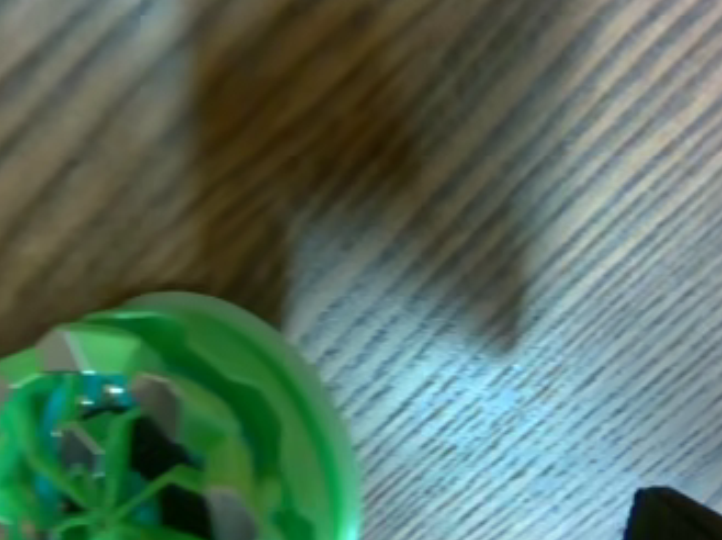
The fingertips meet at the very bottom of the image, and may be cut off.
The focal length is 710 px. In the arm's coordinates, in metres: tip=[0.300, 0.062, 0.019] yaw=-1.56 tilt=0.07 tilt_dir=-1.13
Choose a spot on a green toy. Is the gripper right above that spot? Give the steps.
Green toy: pixel (172, 468)
Going straight down, the gripper lands at: (273, 528)
Offset right in the image ≈ -0.013 m
Offset up in the image ≈ 0.013 m
Image right, in the arm's axes = (cos(yaw), sin(yaw)) = (cos(-1.56), sin(-1.56)) = (0.011, -1.000)
Image up, in the arm's axes = (-sin(yaw), cos(yaw)) = (1.000, 0.011)
Move = offset right × image right + offset up × image up = -0.013 × (0.011, -1.000) + 0.013 × (1.000, 0.011) = (0.013, 0.013) m
New position = tip + move = (0.300, 0.062) + (0.013, 0.013) = (0.313, 0.075) m
Length of the move = √(0.013² + 0.013²) = 0.018 m
Lined up (within 0.02 m)? 0.018 < 0.02, so yes
